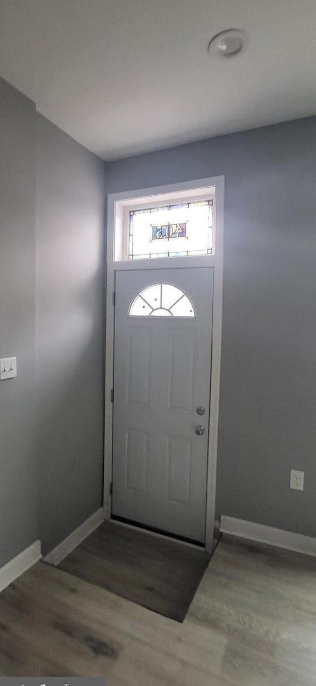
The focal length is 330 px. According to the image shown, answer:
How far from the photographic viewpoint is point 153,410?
2411mm

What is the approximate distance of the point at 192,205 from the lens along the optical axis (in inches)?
90.3

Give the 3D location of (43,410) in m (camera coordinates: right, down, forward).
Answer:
(-0.69, 0.40, 1.97)

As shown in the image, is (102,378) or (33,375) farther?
(102,378)

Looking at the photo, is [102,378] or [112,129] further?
[102,378]

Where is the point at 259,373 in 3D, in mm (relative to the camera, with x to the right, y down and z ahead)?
(636, 193, 2065)

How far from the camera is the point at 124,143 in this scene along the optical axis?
2206 millimetres

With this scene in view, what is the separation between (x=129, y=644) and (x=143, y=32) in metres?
2.51

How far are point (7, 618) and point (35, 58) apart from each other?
2.53 meters

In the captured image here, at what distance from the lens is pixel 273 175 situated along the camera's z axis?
197 cm

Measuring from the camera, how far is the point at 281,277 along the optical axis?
1.98m

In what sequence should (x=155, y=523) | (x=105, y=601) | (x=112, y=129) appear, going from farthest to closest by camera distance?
1. (x=155, y=523)
2. (x=112, y=129)
3. (x=105, y=601)

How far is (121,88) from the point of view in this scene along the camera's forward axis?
65.5 inches

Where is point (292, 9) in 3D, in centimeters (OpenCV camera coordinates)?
(50, -125, 123)

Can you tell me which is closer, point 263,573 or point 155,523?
point 263,573

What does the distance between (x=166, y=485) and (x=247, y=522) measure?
60 centimetres

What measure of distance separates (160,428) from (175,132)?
6.46ft

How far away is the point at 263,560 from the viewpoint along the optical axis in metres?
1.90

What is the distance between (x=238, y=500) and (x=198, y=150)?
7.61ft

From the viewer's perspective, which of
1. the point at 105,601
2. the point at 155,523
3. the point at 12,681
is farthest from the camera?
the point at 155,523

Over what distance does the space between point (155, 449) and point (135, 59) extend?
227 centimetres

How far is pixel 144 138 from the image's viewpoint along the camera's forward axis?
213 cm

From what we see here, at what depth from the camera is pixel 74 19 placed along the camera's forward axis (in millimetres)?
1278
